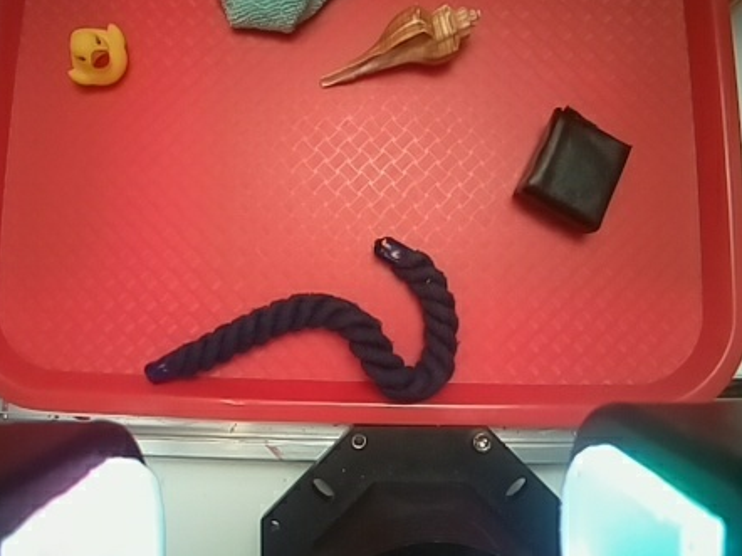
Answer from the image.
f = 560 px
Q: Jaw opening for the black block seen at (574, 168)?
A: 44 millimeters
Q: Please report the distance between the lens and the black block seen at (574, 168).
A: 275 millimeters
